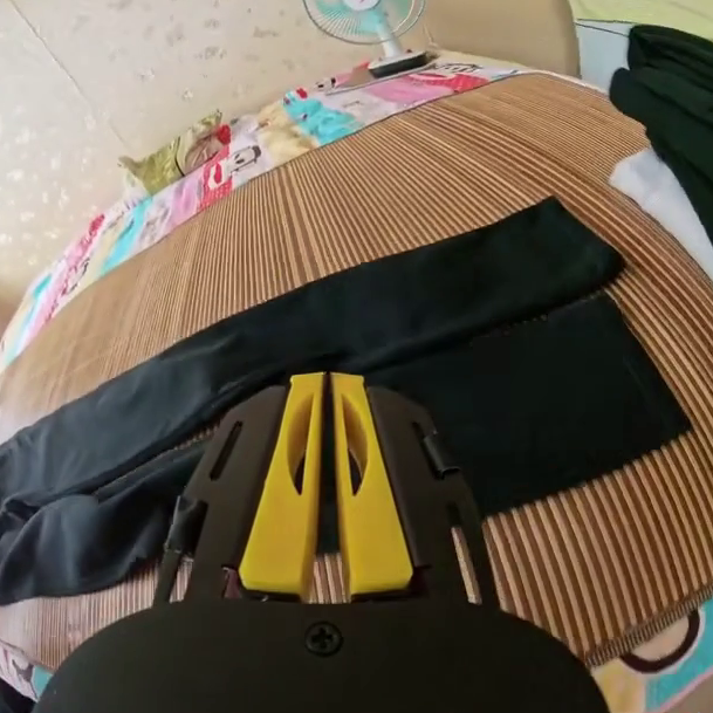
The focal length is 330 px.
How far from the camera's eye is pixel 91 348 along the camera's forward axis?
0.534 meters

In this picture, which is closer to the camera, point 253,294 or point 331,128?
point 253,294

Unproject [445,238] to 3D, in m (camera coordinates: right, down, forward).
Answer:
(0.101, -0.133, 0.355)

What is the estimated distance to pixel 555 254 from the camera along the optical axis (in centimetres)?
27.8

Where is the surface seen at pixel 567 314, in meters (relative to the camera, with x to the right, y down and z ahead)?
(0.177, -0.038, 0.248)

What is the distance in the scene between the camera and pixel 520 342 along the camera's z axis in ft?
0.822

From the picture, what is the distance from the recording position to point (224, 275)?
1.552 ft

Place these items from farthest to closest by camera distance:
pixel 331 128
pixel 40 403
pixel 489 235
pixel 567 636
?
1. pixel 331 128
2. pixel 40 403
3. pixel 489 235
4. pixel 567 636

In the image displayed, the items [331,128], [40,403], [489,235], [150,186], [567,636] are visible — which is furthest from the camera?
[150,186]

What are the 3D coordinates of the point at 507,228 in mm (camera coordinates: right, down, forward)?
(160, -136, 319)

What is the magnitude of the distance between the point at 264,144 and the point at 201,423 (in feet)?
2.818

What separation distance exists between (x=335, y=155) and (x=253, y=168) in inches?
10.40

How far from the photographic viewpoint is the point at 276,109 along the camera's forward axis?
41.71 inches

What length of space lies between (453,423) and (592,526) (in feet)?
0.408

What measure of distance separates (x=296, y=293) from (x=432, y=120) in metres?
0.501

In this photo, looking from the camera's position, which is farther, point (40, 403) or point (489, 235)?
point (40, 403)

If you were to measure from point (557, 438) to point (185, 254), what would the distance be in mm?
662

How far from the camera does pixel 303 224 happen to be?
0.475 metres

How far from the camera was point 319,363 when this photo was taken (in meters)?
0.302

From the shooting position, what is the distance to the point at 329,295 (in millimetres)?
343

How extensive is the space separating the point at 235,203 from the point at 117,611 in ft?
2.397

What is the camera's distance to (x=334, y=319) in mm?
325

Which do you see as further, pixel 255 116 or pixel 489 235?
pixel 255 116
